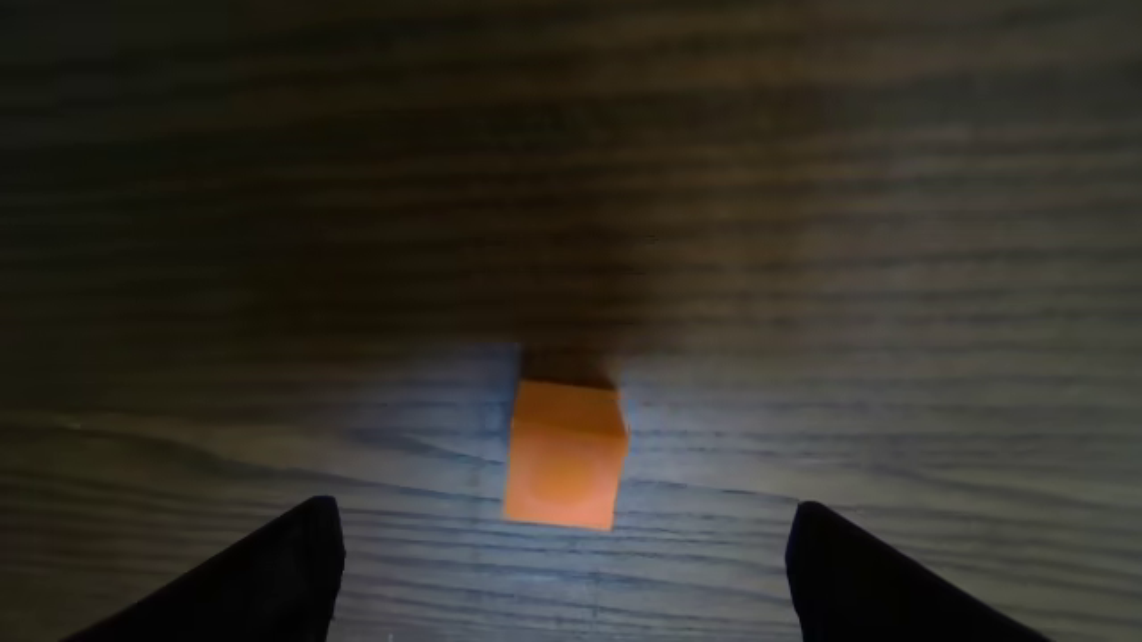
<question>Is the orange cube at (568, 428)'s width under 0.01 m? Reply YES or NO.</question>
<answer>NO</answer>
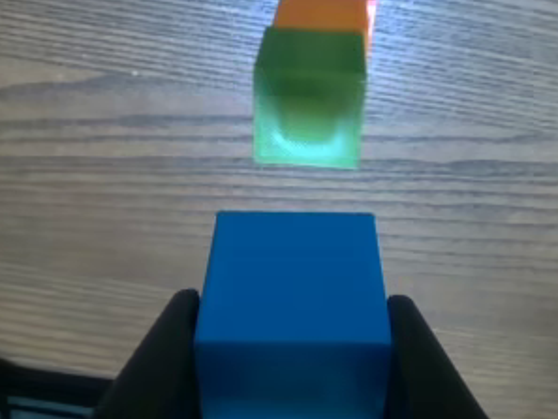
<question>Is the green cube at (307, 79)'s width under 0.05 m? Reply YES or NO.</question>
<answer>YES</answer>
